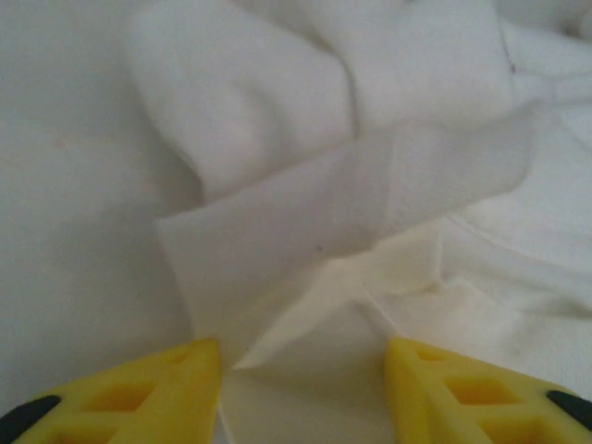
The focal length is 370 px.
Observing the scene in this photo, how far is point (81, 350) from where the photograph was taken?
0.281 ft

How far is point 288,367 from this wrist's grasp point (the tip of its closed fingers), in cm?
0.6

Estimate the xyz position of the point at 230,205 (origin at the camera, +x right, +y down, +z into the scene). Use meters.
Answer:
(-0.016, -0.004, 0.087)

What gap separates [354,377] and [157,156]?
0.261ft

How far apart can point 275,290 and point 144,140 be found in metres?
0.05

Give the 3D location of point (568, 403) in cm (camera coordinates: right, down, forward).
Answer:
(4.5, 3.0, 6.0)

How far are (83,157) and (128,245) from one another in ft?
0.08

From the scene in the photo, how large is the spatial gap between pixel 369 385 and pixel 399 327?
18 millimetres

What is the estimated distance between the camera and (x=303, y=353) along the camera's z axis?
0.318ft

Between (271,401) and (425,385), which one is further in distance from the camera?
(271,401)

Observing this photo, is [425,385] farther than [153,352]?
No

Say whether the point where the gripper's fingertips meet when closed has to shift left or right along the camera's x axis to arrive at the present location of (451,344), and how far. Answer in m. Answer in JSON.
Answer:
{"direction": "right", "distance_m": 0.045}

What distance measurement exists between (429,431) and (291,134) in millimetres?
74

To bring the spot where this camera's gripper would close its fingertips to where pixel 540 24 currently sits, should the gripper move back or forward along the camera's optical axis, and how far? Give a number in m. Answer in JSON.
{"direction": "forward", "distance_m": 0.071}

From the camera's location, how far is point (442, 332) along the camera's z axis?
10.7cm

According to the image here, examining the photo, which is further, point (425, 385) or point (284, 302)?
point (284, 302)

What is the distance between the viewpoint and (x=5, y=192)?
0.266ft

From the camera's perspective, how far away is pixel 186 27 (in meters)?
0.10

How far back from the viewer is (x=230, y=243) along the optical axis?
87mm

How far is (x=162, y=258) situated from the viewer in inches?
3.70

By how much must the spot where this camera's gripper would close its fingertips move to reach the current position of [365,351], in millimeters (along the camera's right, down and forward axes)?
(17, 1, 6)

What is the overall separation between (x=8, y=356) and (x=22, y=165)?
4.3cm

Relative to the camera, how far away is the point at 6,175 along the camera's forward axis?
0.267 feet

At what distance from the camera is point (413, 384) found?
0.07m

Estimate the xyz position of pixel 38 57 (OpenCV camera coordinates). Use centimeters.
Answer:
(-6.1, -3.9, 8.5)
